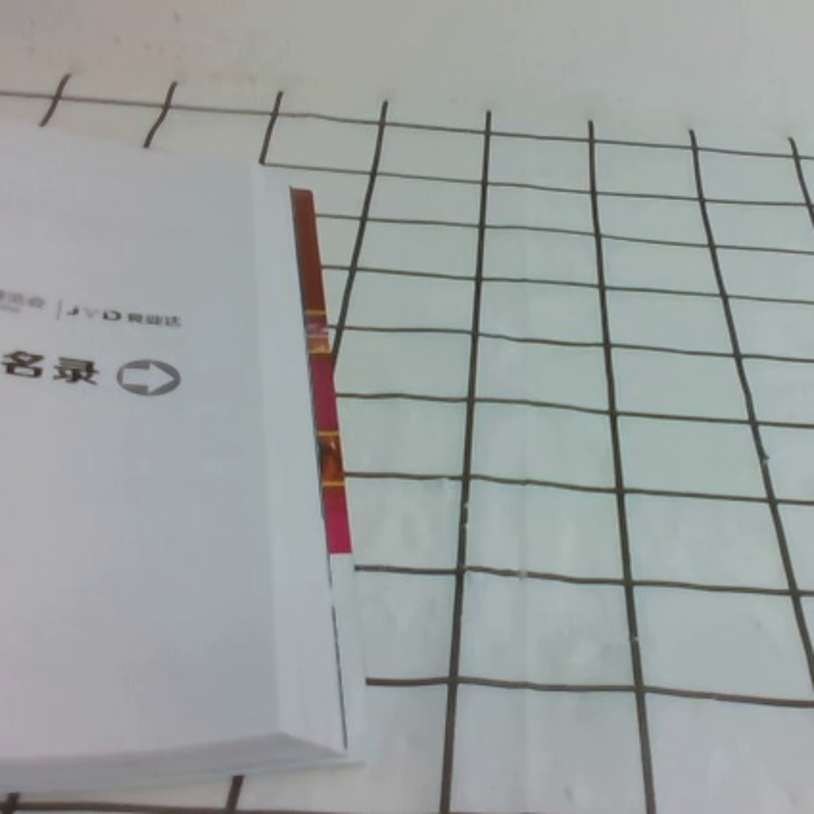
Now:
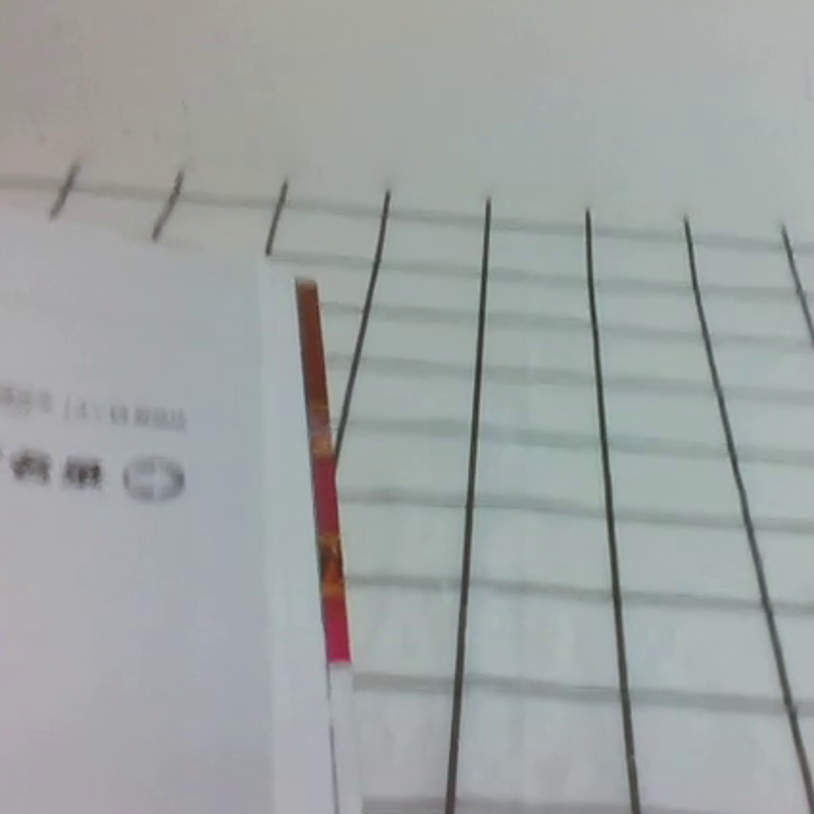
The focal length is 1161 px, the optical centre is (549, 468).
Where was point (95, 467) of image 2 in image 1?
[88, 367]
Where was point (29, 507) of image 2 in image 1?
[23, 400]
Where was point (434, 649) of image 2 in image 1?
[436, 541]
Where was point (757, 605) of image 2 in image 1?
[762, 500]
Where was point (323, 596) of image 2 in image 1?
[323, 489]
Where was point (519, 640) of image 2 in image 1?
[521, 531]
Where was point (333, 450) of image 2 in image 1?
[330, 351]
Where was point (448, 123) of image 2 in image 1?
[446, 32]
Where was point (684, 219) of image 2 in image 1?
[690, 133]
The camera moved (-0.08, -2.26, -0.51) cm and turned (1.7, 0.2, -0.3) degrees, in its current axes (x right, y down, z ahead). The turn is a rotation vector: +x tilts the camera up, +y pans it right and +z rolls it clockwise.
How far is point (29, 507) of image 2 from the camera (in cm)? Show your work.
In image 1: (23, 400)
Lens distortion: small
Without the rotation = (23, 400) rotated by (-1.7, -0.2, 0.3) degrees = (19, 432)
Disparity in y = 432 - 507 = -75 px
Pixels from centre = 432 - 468 = -36 px
Depth = (focal length * move down - pixels from centre * move ahead) / disparity = (1161 * (-2.26) - (-36) * (-0.51)) / (-75) = (-2623.86 - 18.36) / (-75) = -2642.22 / (-75) = 35.2 cm
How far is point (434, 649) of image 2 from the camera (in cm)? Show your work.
In image 1: (436, 541)
Lens distortion: small
Without the rotation = (436, 541) rotated by (-1.7, -0.2, 0.3) degrees = (431, 575)
Disparity in y = 575 - 649 = -74 px
Pixels from centre = 575 - 468 = 107 px
Depth = (focal length * move down - pixels from centre * move ahead) / disparity = (1161 * (-2.26) - 107 * (-0.51)) / (-74) = (-2623.86 - (-54.57)) / (-74) = -2569.29 / (-74) = 34.7 cm
